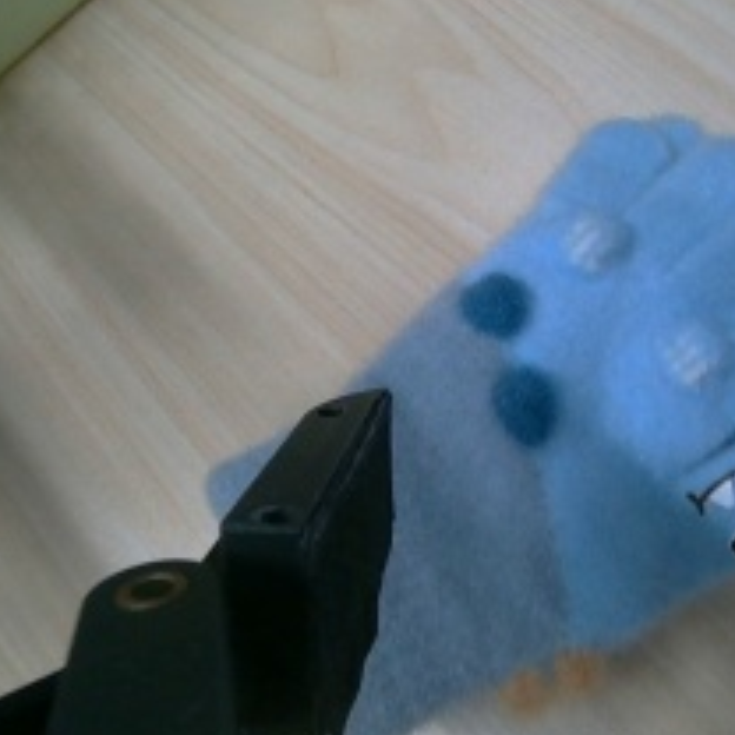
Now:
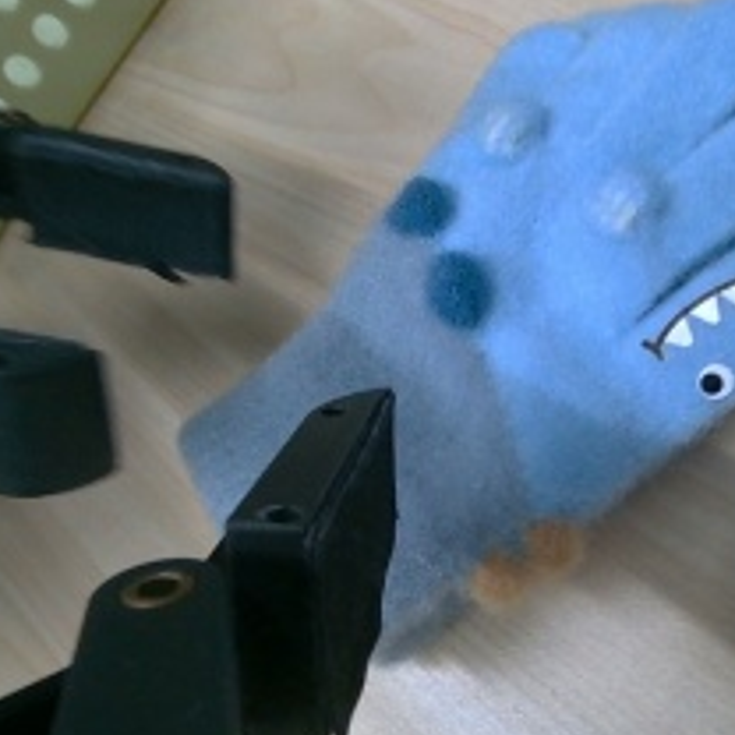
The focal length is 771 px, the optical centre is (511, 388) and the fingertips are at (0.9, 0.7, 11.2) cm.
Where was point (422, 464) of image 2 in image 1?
[466, 568]
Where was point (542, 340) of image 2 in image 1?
[597, 470]
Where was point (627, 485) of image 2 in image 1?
[655, 625]
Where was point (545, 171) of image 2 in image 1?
[623, 297]
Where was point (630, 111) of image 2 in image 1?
[714, 261]
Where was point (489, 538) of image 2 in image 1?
[524, 658]
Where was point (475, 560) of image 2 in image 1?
[508, 676]
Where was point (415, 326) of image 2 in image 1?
[468, 419]
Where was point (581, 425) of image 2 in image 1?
[622, 559]
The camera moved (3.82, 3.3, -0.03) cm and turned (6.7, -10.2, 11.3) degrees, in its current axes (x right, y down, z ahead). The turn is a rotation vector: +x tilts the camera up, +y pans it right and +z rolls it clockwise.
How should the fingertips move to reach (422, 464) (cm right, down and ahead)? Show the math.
Same point in image 1: (466, 568)
Lens distortion: small
Corrected for the turn = (466, 568) rotated by (-6.7, 10.2, -11.3) degrees = (651, 660)
Disparity in x = 651 - 422 = 229 px
Pixels from centre = 651 - 511 = 140 px
Depth = (focal length * move right - pixels from centre * move ahead) / disparity = (771 * 3.82 - 140 * (-0.03)) / 229 = (2945.22 - (-4.2)) / 229 = 2949.42 / 229 = 12.9 cm
Right of the camera = (x - centre x) * depth / focal length = (422 - 511) * 12.9 / 771 = -1.5 cm
Down from the camera = (y - centre y) * depth / focal length = (464 - 388) * 12.9 / 771 = 1.3 cm
From the fingertips = (right, down, depth) - fingertips = (-1.5, 1.3, 12.9) - (0.9, 0.7, 11.2) = (-2.4, 0.6, 1.7) cm
Between the fingers? maybe
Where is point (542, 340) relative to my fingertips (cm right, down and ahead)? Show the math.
Same point in image 1: (597, 470)
Lens distortion: small
Corrected for the turn = (597, 470) rotated by (-6.7, 10.2, -11.3) degrees = (767, 534)
Disparity in x = 767 - 542 = 225 px
Pixels from centre = 767 - 511 = 256 px
Depth = (focal length * move right - pixels from centre * move ahead) / disparity = (771 * 3.82 - 256 * (-0.03)) / 225 = (2945.22 - (-7.68)) / 225 = 2952.9 / 225 = 13.1 cm
Right of the camera = (x - centre x) * depth / focal length = (542 - 511) * 13.1 / 771 = 0.5 cm
Down from the camera = (y - centre y) * depth / focal length = (340 - 388) * 13.1 / 771 = -0.8 cm
From the fingertips = (right, down, depth) - fingertips = (0.5, -0.8, 13.1) - (0.9, 0.7, 11.2) = (-0.4, -1.5, 1.9) cm
Between the fingers? no
